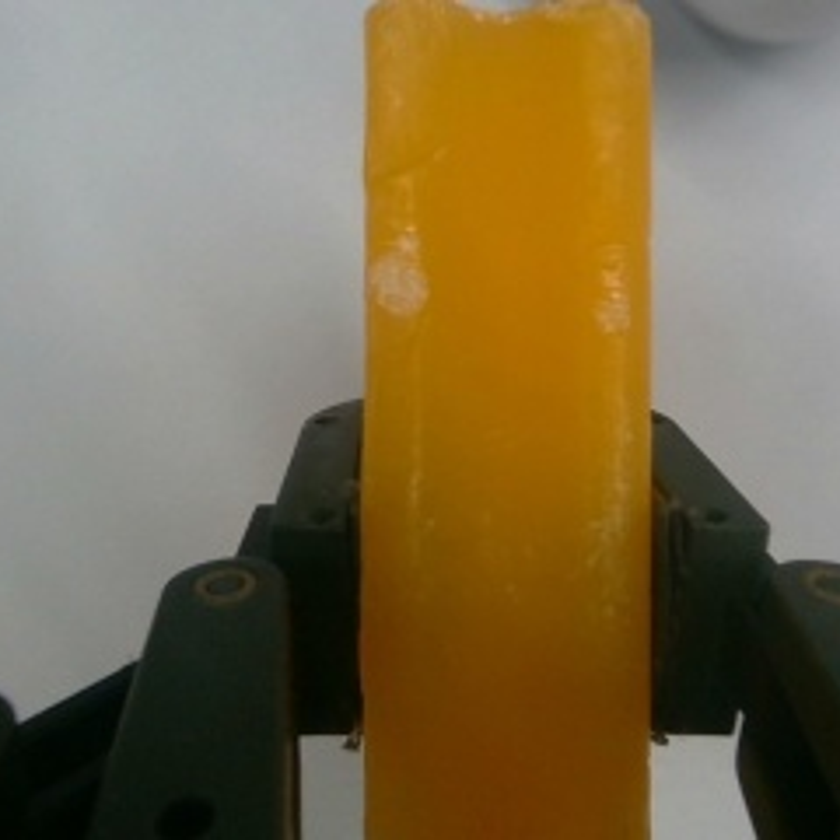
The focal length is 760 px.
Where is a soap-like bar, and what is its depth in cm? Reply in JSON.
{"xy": [505, 519], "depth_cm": 7.8}
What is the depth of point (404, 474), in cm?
7.9
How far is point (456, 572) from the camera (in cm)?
7.8
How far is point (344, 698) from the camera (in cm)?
8.1
